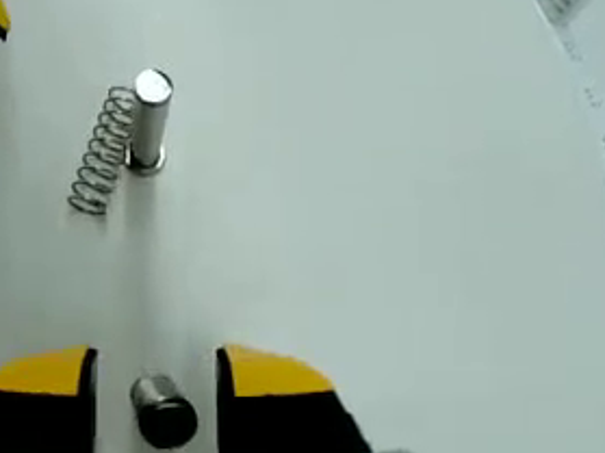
Measured from the camera, pixel (419,83) is 239 mm away.
Along the camera's viewing axis, pixel (282,369) is 89 mm out.
The depth of pixel (274,87) minus the depth of pixel (111,395) comes out to 55 mm.
In this photo, of pixel (40,102) and pixel (313,1), the one closer to the camera is pixel (40,102).
Along the camera's viewing axis, pixel (536,272) is 241 mm out.
The distance separating pixel (282,369) and pixel (111,395) is roughly 92 mm.
Measured point to point, pixel (313,1) and pixel (40,102) are 152 mm apart.
